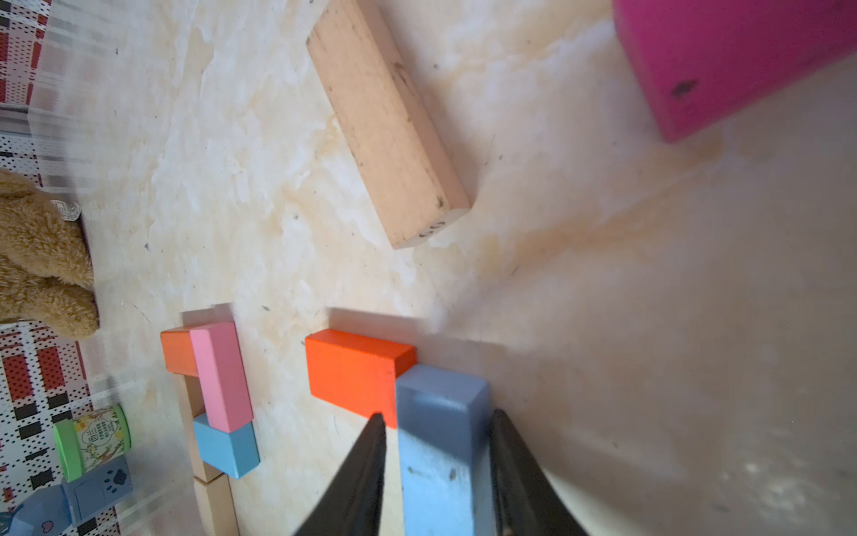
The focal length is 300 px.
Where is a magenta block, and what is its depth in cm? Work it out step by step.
Location: (218, 363)
Edge pixels: (211, 323), (233, 431)
Apparent size = √((233 − 211)² + (431 − 323)²) = 110 px
True size ≈ 6.2 cm
Depth = focal length × true size / apparent size = 300 × 6.2 / 110 = 16.9 cm
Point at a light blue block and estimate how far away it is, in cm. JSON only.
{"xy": [442, 399], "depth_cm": 8.8}
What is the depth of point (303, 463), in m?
0.166
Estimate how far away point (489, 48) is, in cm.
8.5
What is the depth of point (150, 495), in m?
0.365
